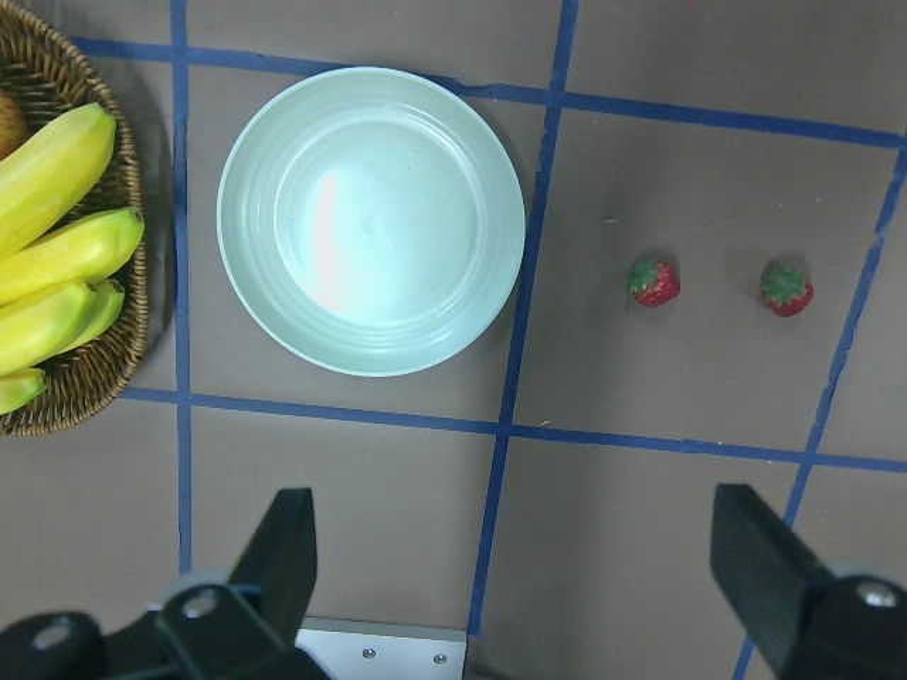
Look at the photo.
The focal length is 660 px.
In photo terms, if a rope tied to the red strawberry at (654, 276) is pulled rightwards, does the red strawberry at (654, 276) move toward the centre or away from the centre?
away from the centre
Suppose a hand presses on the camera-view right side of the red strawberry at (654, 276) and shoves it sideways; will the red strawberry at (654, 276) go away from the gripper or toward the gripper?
toward the gripper
